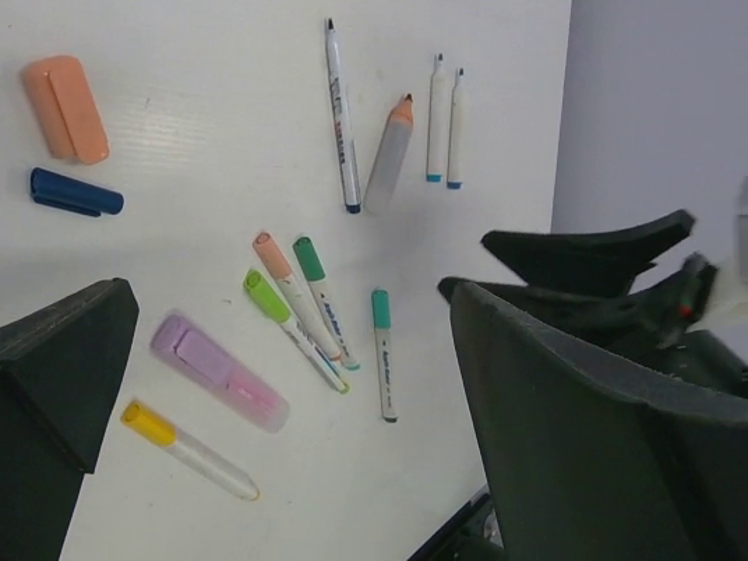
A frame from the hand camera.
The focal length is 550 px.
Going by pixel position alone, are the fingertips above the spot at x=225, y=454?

Yes.

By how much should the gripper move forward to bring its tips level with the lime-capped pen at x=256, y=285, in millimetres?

100 mm forward.

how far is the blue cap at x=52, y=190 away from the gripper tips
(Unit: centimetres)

13.4 cm, roughly.

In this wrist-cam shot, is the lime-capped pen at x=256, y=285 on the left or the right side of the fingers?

Left, as far as I can tell.

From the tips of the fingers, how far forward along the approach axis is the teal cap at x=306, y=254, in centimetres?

The teal cap at x=306, y=254 is 13.5 cm ahead.

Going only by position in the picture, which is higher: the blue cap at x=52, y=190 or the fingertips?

In the picture, the blue cap at x=52, y=190 appears higher than the fingertips.

